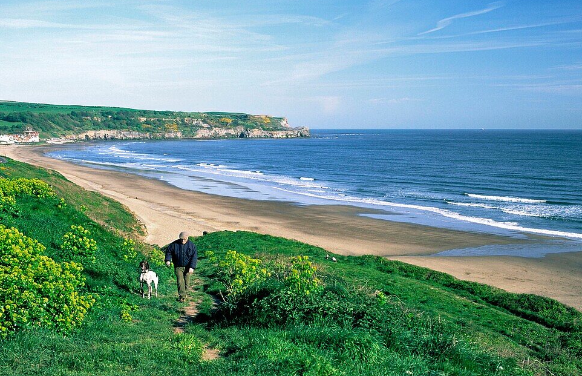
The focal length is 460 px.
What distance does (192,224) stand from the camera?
3061 centimetres

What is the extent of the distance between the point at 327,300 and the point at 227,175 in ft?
190

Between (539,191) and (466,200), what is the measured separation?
10669mm

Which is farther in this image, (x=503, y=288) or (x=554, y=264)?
(x=554, y=264)

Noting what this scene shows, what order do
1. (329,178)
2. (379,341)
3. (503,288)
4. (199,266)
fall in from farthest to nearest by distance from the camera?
(329,178), (503,288), (199,266), (379,341)

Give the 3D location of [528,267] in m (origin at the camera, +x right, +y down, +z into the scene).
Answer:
(12.26, 4.09, 23.99)

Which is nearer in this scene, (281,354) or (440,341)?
(281,354)

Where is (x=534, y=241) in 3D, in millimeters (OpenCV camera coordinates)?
(15414, 3370, 29368)

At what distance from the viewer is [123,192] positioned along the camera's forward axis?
45.2m

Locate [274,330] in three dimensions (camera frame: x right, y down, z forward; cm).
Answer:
(-31, 263, 863)

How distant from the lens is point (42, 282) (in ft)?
25.2

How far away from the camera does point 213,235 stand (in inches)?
911

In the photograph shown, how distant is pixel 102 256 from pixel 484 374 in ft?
34.6

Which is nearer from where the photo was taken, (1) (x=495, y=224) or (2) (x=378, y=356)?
(2) (x=378, y=356)

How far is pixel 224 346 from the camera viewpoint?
8.09 meters

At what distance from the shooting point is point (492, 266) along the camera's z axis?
24.1m

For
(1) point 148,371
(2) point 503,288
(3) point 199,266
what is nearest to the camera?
(1) point 148,371

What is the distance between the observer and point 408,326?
9.62 metres

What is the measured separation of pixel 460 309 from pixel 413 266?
5646 millimetres

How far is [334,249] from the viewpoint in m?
26.4

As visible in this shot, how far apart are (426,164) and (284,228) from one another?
2104 inches

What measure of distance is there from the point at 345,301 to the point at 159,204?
3229cm

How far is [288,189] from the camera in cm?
5189
